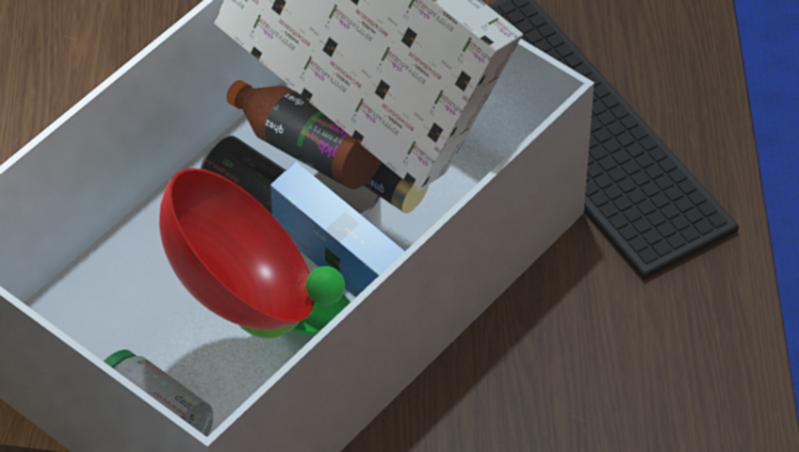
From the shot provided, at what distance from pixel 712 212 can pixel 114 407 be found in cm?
74.0

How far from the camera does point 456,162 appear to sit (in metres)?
2.83

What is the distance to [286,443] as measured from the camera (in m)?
2.47

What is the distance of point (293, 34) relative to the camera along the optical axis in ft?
8.54

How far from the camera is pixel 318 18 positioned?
257.4cm

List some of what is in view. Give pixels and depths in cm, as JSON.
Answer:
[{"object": "ball", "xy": [325, 285], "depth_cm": 250.8}, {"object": "bowl", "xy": [232, 252], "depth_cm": 257.8}]

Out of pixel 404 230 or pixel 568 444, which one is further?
pixel 404 230

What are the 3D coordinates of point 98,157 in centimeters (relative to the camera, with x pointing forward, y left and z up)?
(268.0, 32.6, 7.4)

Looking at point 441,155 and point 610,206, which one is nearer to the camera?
point 441,155

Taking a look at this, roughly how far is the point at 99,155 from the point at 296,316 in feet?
1.06

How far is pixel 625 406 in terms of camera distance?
2.62 metres

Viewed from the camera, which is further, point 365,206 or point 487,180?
point 365,206

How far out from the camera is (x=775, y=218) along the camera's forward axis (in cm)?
391.6

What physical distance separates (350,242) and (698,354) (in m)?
0.41

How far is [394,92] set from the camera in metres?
2.56

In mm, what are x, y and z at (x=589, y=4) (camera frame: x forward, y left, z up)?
(2993, -230, 269)

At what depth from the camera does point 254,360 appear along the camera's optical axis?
2.66 m

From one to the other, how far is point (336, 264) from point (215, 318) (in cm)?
16.9
